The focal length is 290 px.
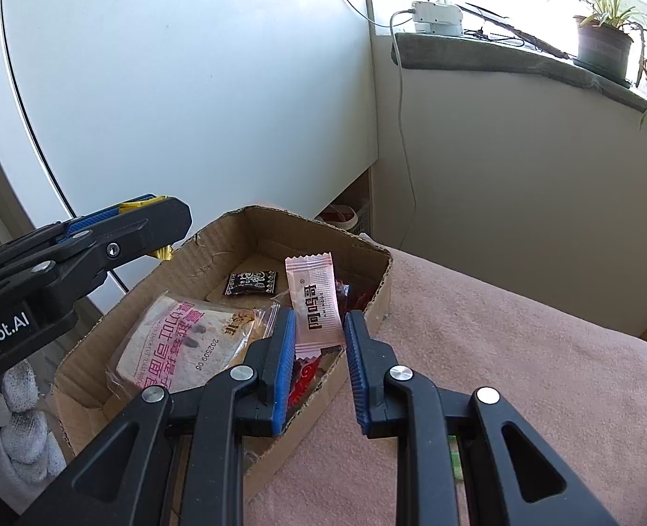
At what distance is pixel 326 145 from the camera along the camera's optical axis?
50.7cm

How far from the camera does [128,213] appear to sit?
0.090 meters

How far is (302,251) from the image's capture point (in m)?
0.269

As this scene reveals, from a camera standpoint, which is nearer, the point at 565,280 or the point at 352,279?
the point at 352,279

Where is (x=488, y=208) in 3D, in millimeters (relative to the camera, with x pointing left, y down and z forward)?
(-372, -116, 571)

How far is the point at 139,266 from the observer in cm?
28.9

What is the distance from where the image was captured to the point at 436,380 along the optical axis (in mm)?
193

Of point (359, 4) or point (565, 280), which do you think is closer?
point (359, 4)

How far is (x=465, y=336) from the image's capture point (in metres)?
0.213

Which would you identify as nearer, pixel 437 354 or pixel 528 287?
pixel 437 354

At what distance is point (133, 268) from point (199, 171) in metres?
0.140

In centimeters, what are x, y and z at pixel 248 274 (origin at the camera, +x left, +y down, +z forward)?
(7.1, 1.1, 27.0)

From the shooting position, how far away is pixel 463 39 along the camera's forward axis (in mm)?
384

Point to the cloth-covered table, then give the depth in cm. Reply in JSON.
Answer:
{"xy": [504, 371], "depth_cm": 18.4}

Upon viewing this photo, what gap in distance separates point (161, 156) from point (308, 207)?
0.996 feet

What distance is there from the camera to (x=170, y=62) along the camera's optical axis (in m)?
0.221

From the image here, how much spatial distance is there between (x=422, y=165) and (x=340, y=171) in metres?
0.197

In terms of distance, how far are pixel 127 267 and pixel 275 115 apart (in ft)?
0.942
